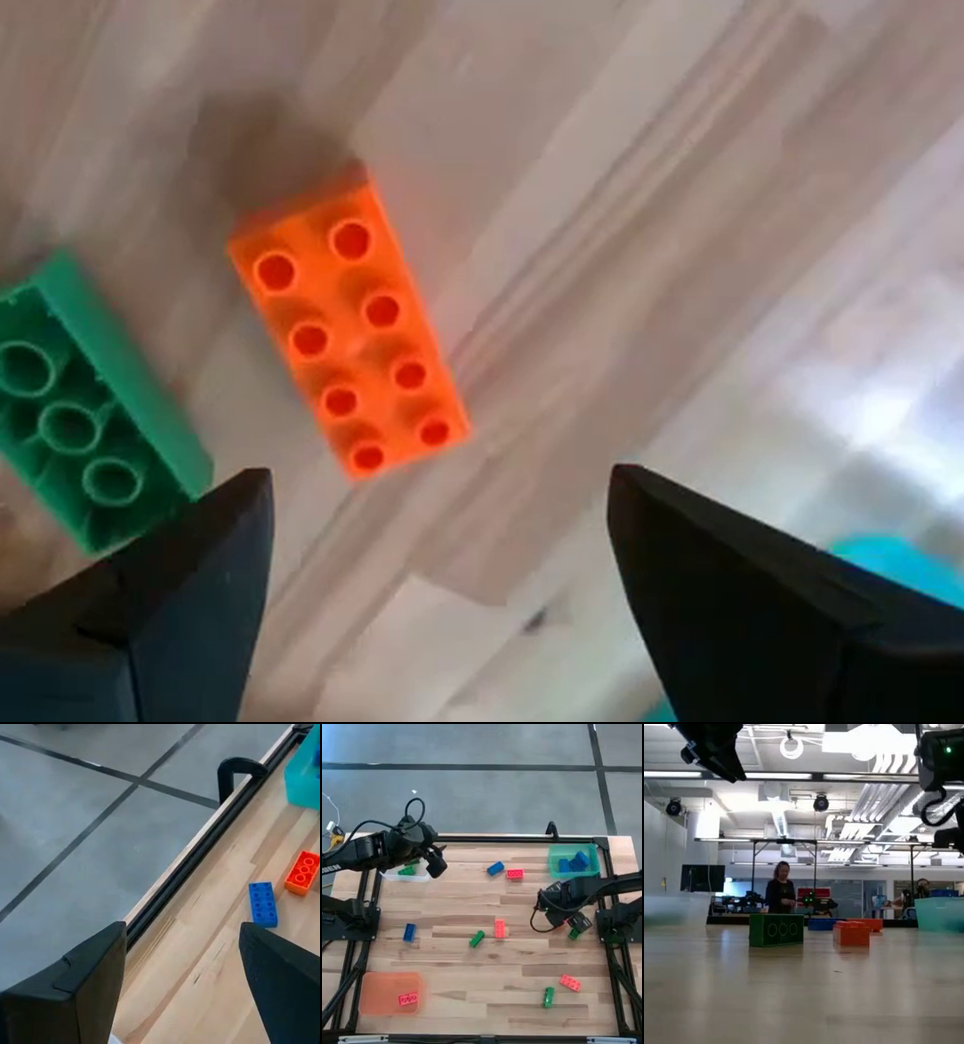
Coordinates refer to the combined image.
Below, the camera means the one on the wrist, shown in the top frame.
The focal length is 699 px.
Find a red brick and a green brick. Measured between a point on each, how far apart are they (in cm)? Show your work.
Red brick: pixel (351, 328), depth ≈ 14.1 cm
Green brick: pixel (60, 407), depth ≈ 15.0 cm
Offset across the image ≈ 6.5 cm
Depth offset = 15.0 − 14.1 = 0.9 cm
Distance = √(offset across the image² + depth offset²) = √(6.5² + 0.9²) = 6.6 cm
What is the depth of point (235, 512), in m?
0.089
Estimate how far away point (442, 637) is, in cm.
23.3
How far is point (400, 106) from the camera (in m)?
0.152
